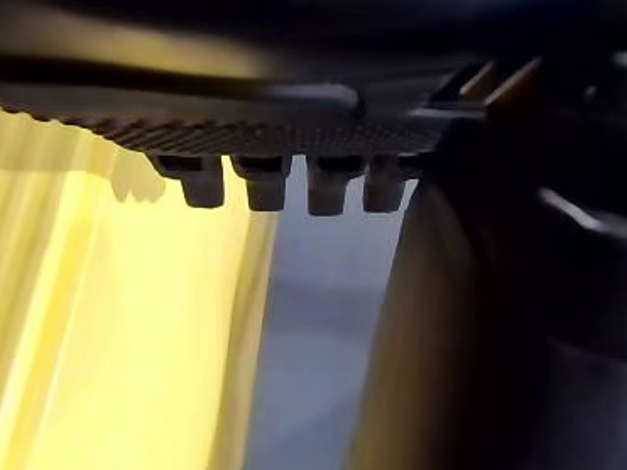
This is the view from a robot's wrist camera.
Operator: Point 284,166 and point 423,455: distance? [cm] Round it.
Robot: 7 centimetres
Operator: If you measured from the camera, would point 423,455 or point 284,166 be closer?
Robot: point 423,455
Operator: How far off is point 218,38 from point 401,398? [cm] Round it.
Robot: 5 centimetres
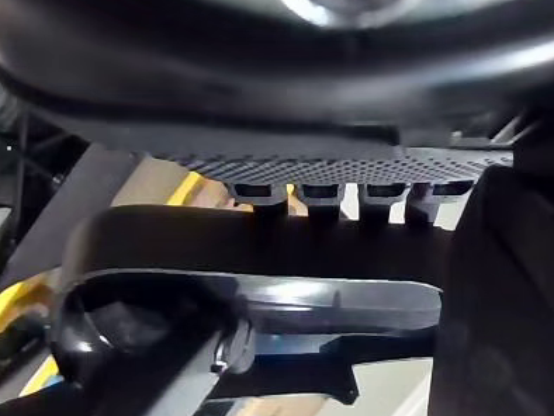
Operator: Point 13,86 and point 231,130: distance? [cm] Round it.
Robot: 3 centimetres
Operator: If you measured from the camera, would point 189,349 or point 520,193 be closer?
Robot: point 520,193
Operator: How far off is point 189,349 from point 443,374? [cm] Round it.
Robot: 13 centimetres
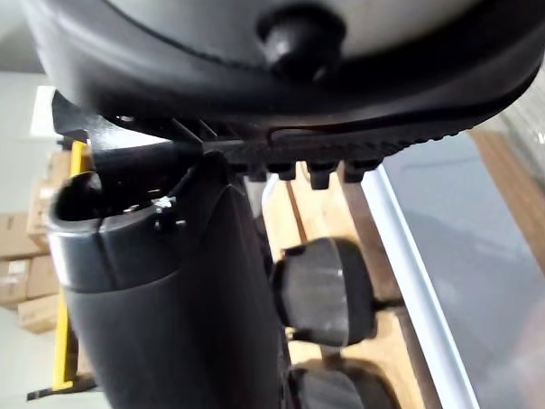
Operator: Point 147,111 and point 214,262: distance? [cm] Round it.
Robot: 4 centimetres
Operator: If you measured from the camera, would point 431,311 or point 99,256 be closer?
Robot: point 99,256
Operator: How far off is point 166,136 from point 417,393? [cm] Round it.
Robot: 37 centimetres
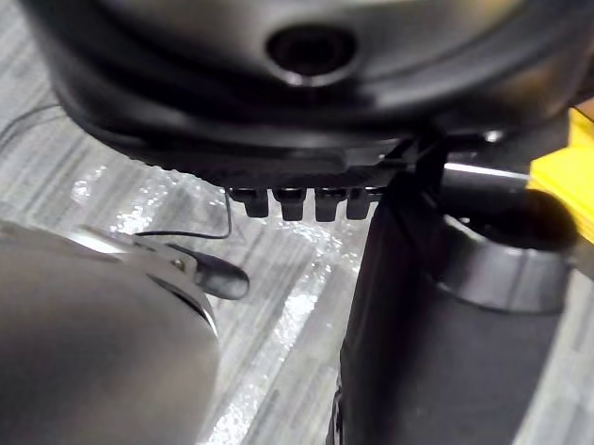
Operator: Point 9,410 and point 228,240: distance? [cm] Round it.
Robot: 53 centimetres
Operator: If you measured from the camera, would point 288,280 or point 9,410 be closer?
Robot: point 9,410
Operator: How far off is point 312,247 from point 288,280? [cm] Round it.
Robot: 9 centimetres
